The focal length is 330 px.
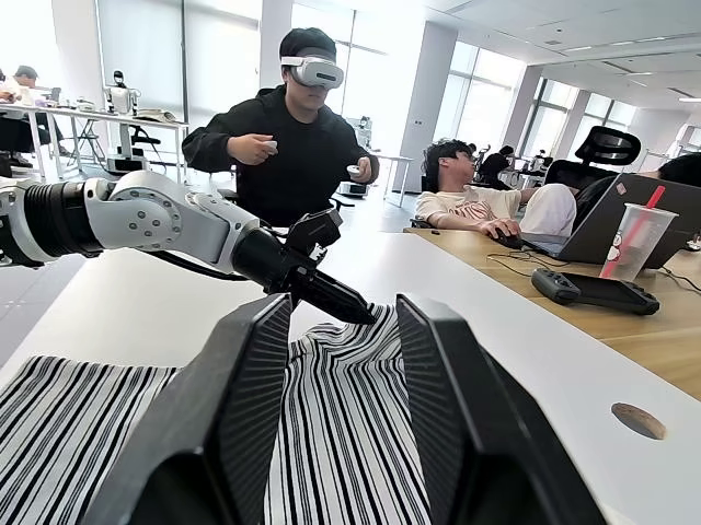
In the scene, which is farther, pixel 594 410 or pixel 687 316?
pixel 687 316

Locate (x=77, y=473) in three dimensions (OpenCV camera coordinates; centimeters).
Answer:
(-17.5, 12.3, 21.1)

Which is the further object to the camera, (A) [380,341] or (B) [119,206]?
(A) [380,341]

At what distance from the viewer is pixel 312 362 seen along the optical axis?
0.336 m

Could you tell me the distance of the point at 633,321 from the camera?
564mm

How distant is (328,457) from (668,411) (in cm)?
37.5

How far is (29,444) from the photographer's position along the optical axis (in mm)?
223

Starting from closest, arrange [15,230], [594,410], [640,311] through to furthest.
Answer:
[15,230], [594,410], [640,311]

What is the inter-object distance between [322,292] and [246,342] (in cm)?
23.0

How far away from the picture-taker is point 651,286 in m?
0.755

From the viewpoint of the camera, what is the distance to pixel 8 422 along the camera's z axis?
0.769ft

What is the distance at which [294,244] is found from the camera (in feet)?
0.978

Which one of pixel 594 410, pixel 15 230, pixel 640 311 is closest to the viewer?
pixel 15 230

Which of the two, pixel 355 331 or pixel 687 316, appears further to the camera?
pixel 687 316

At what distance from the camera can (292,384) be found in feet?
1.020

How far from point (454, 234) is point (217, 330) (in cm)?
97.3

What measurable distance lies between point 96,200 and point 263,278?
5.40 inches

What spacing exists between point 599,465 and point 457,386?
317mm

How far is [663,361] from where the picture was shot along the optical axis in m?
0.452

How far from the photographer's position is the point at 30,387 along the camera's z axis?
0.871 ft

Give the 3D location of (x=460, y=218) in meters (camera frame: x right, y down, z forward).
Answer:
(0.370, -0.210, 1.101)

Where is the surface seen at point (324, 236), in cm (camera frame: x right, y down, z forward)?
(-2.2, -4.1, 30.2)

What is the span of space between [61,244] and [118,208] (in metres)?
0.060
